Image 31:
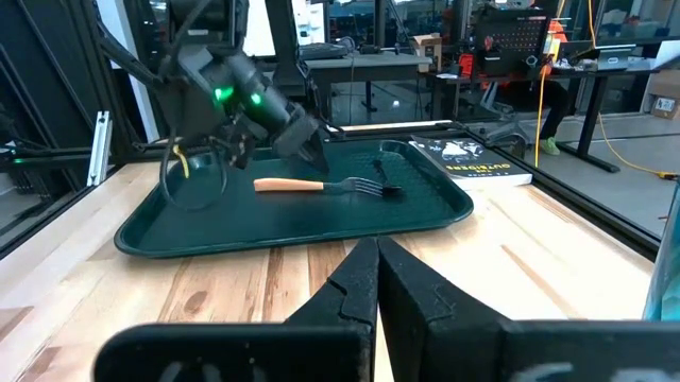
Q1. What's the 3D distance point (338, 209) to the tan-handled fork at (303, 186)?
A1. 83 millimetres

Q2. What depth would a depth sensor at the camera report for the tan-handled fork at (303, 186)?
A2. 545 millimetres

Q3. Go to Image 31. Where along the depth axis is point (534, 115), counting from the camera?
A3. 3107 millimetres

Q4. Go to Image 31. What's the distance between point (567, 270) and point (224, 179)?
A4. 495 millimetres

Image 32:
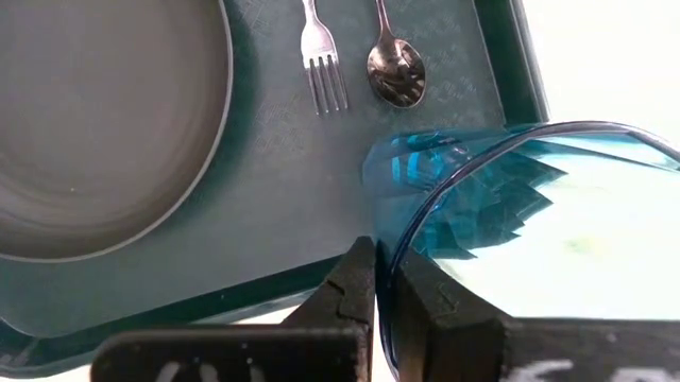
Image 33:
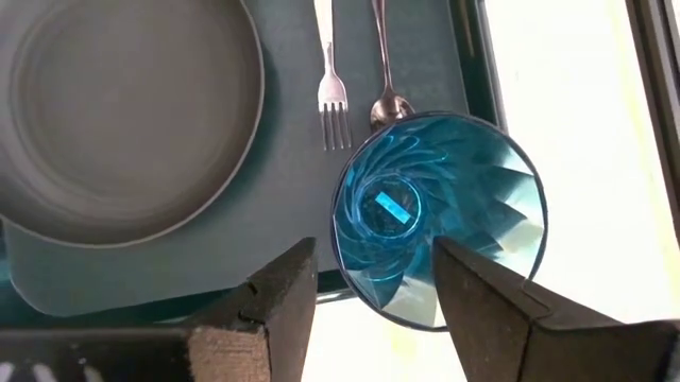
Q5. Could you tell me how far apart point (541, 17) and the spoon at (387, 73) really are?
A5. 146 millimetres

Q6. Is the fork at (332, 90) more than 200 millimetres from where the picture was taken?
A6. yes

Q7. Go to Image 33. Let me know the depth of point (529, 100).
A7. 305 millimetres

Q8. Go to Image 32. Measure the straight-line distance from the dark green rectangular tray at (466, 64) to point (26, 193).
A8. 341 millimetres

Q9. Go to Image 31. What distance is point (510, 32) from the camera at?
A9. 2110 millimetres

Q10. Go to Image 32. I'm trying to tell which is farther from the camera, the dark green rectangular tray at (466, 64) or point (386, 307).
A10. the dark green rectangular tray at (466, 64)

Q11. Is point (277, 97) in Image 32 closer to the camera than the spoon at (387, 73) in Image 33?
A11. yes

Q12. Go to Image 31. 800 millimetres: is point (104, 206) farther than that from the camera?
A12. no

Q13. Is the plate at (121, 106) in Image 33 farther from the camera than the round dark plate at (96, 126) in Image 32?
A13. yes

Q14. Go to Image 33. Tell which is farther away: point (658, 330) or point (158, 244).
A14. point (158, 244)

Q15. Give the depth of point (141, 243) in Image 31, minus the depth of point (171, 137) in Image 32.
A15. 168 millimetres

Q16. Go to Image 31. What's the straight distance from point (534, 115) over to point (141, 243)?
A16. 3409 millimetres

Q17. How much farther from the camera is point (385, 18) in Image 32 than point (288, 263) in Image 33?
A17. 161 millimetres

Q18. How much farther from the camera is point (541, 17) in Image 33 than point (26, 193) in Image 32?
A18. 44 millimetres

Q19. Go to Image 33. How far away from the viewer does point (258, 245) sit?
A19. 303 millimetres

